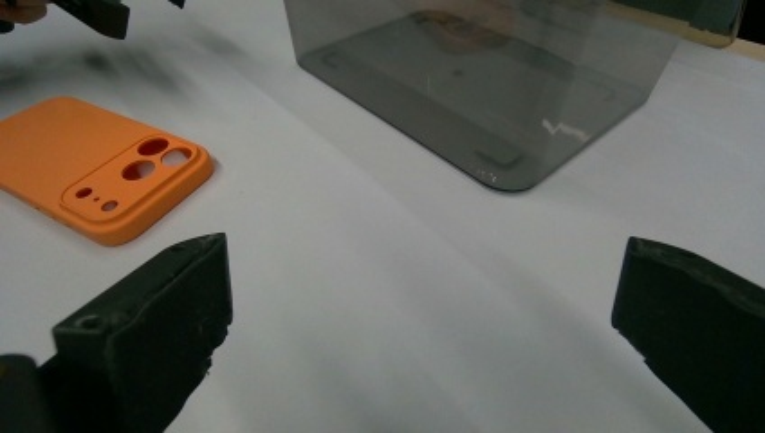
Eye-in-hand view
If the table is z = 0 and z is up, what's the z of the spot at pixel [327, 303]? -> It's 0.000 m up.
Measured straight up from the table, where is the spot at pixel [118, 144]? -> Its height is 0.015 m.
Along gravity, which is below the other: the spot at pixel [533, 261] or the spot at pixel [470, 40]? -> It's the spot at pixel [533, 261].
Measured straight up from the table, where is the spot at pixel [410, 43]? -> Its height is 0.059 m.
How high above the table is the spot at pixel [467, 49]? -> Its height is 0.068 m.
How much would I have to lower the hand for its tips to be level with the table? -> The tips are 0.062 m up.
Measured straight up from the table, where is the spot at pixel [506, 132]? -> It's 0.036 m up.
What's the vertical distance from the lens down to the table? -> It's 0.149 m up.
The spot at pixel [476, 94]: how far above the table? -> Its height is 0.048 m.
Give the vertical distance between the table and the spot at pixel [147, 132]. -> Its height is 0.015 m.
